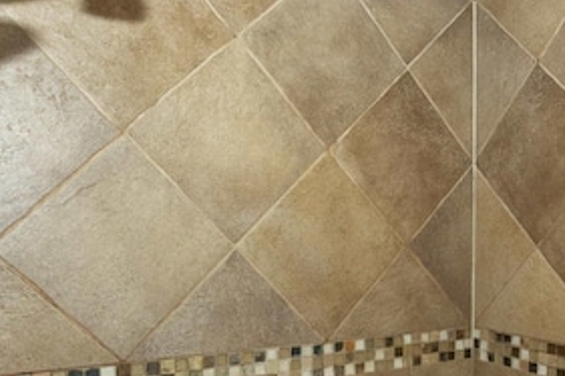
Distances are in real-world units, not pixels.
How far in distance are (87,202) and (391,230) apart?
73 cm

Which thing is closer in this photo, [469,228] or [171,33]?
[171,33]

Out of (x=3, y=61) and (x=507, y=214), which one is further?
(x=507, y=214)

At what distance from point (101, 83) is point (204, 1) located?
0.30 m

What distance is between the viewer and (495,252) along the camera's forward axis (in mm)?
1619

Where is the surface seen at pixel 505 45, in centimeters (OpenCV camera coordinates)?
(61, -39, 163)

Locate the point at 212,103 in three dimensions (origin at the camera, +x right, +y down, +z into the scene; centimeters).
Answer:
(-15, -18, 143)

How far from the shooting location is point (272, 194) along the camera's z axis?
1467 millimetres

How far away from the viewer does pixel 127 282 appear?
1.33m

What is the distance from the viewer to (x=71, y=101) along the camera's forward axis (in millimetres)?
1318

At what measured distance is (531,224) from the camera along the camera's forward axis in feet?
4.92

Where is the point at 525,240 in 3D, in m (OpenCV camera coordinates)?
(0.63, 0.13, 1.52)

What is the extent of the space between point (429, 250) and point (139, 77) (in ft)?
2.76

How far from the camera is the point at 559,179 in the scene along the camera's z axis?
4.68 feet

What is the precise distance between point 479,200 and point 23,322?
1164 mm

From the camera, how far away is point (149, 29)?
1.39 metres

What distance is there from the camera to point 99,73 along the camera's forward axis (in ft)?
4.40

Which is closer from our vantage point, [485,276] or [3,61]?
[3,61]

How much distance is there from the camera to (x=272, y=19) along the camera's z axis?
150 cm

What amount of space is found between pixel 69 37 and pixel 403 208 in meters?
0.86

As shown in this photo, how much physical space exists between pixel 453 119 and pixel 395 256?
43 cm
